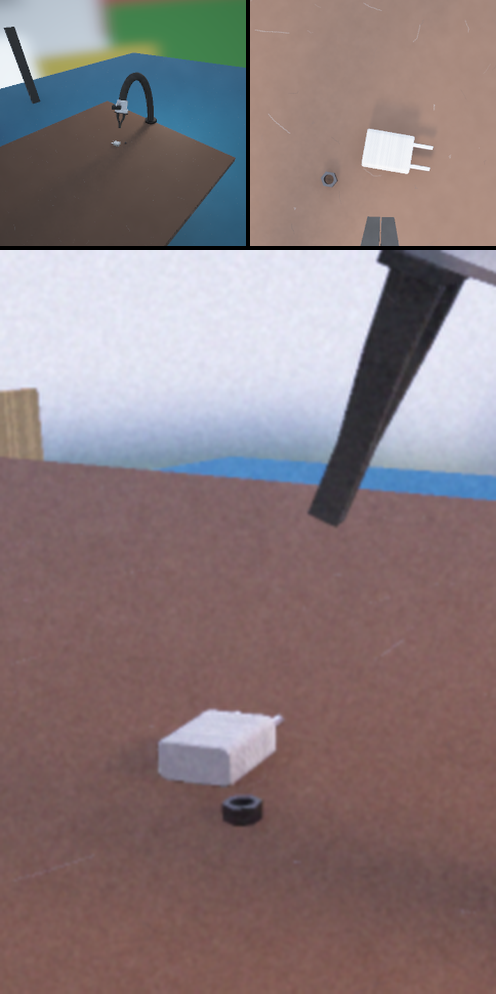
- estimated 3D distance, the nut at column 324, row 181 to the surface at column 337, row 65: 4.4 in
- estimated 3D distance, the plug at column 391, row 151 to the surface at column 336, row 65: 4.0 in
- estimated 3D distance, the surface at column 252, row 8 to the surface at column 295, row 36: 2.8 in
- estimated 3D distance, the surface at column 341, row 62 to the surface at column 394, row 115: 2.9 in
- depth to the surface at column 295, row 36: 10.8 in
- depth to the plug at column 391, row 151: 9.2 in
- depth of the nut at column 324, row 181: 9.5 in
